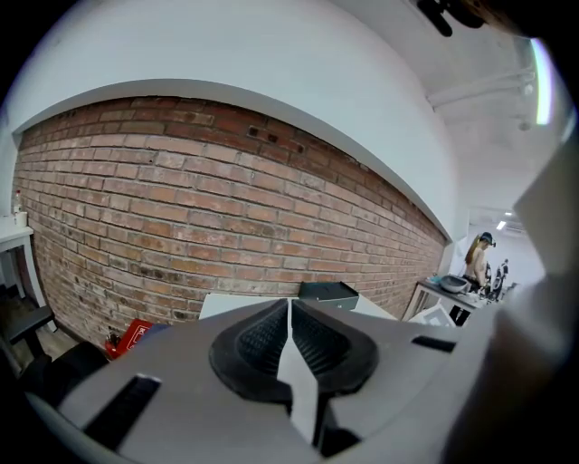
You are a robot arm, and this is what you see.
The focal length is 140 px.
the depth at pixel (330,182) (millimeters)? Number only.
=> 580
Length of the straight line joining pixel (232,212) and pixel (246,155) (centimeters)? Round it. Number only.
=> 21
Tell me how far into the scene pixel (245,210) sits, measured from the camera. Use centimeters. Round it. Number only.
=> 47
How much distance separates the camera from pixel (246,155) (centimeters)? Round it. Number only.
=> 44
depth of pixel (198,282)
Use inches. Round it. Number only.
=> 18
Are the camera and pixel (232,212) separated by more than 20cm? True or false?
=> True.
